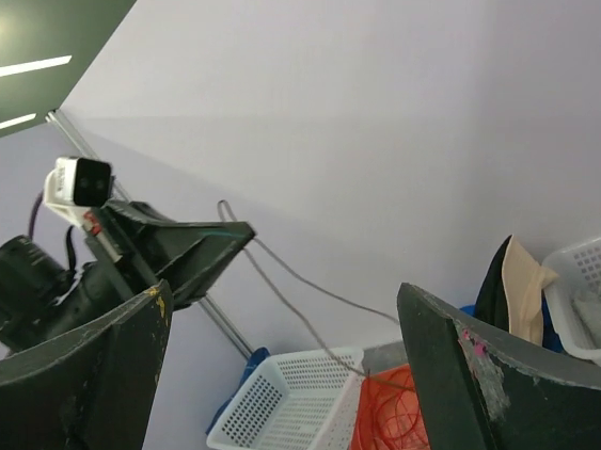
- What distance is the spot at column 397, row 337 from the camera at? Answer in centimeters.
- around 99.2 centimeters
- The spot at column 184, row 291 is less than 80 centimeters from camera, true? Answer yes or no.
- yes
- How far apart are the spot at column 299, row 156 and the spot at column 345, row 302 in real space, point to point? Answer in centimeters.
- around 37.9 centimeters
- Which of the two, the spot at column 232, row 67 or the spot at column 41, row 17, is further from the camera?
- the spot at column 41, row 17
- So how far away from us is the spot at column 328, row 229 in this picture? Answer in centimeters.
- around 93.4 centimeters
- What is the distance between the spot at column 328, row 229 and the spot at column 41, row 17, measured point to point? Answer in centimeters.
- around 269.0 centimeters
- How far from the camera would you say the spot at column 299, row 156 is? Answer in centimeters.
- around 87.5 centimeters
